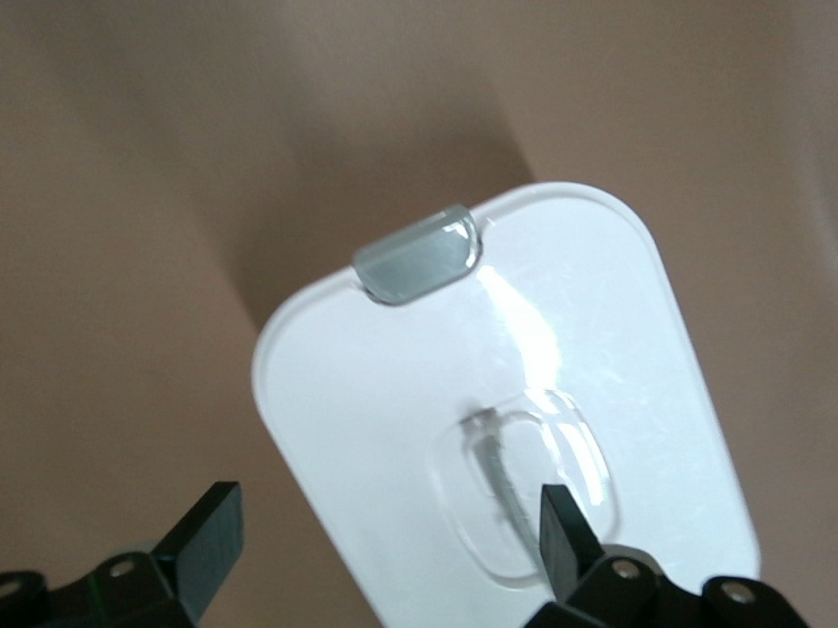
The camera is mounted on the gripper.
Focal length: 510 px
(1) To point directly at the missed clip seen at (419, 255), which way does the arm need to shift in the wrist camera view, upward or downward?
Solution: Looks like up.
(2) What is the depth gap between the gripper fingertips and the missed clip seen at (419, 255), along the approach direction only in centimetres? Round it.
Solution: Around 10 cm to go.
